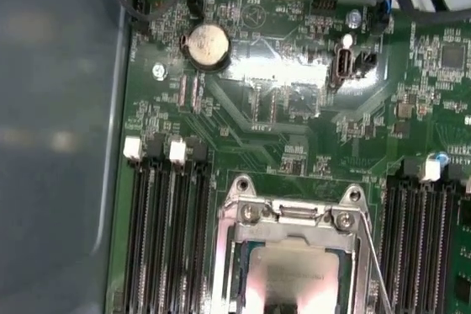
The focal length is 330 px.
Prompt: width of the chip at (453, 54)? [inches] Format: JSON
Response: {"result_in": 0.5}

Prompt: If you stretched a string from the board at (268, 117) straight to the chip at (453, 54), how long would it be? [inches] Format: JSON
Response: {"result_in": 4.0}

